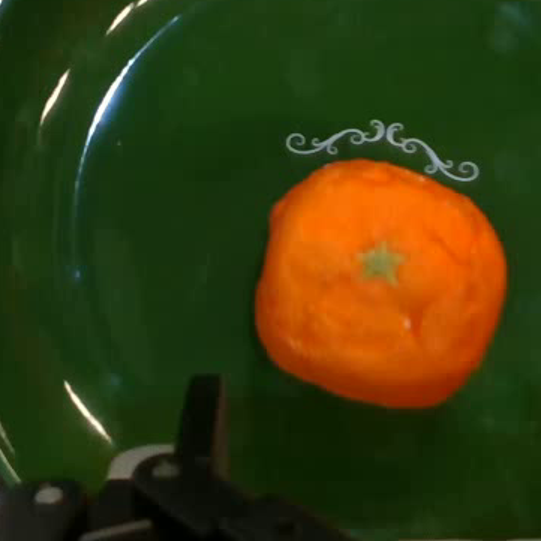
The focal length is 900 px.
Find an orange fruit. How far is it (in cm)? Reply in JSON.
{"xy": [379, 297], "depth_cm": 20.6}
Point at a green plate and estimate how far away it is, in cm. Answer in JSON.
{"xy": [186, 45], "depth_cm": 26.7}
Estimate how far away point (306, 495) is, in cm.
24.7
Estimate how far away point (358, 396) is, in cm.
21.9
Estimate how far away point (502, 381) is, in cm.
24.8
